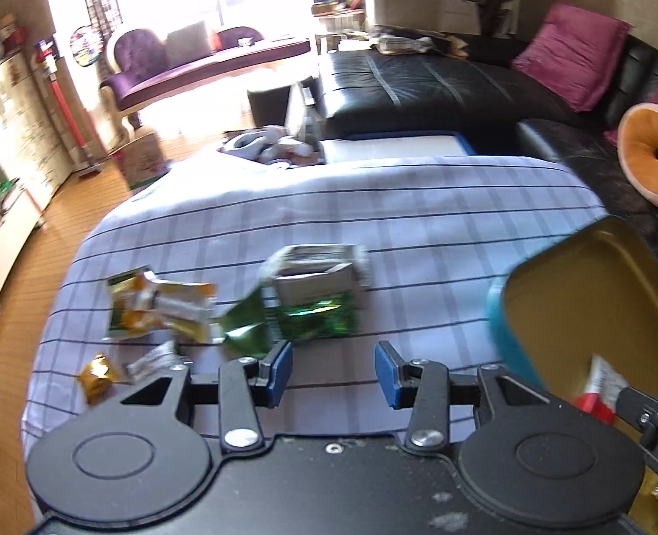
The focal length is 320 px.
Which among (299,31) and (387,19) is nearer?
(387,19)

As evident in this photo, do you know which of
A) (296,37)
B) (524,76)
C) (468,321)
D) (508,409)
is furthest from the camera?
(296,37)

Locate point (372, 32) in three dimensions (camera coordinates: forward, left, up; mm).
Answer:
(1438, -236, 1344)

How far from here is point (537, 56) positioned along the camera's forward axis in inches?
43.17

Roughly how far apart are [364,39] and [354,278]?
2.044 m

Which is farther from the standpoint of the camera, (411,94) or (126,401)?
(411,94)

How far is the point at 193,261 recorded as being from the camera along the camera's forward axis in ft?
0.885

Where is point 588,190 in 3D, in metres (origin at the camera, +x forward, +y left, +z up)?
(0.279, -0.311, 0.094)

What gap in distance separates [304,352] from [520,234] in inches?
8.51

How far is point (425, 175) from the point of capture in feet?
0.992

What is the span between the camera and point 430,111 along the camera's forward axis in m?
0.947

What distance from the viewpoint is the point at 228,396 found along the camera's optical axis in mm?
76

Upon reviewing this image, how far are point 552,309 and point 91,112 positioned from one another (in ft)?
8.853

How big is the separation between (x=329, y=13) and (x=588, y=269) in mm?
2183

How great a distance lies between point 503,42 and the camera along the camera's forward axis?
1.334m

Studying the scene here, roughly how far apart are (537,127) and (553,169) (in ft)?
2.656

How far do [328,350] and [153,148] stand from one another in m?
0.682

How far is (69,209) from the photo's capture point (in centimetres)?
156.1

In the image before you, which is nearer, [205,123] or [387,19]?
[387,19]

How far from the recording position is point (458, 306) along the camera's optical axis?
223 millimetres

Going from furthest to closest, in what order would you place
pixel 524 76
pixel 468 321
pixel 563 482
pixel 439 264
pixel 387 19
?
pixel 387 19 > pixel 524 76 > pixel 439 264 > pixel 468 321 > pixel 563 482

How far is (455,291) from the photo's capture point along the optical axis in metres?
0.230

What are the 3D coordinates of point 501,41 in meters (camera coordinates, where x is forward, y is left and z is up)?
(1.339, -1.026, 1.370)
